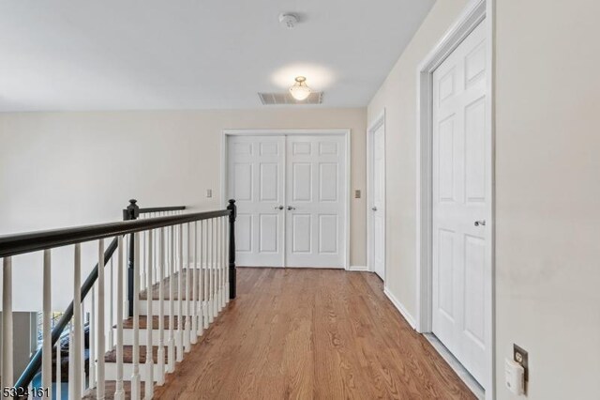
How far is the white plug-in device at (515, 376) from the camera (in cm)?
120.6
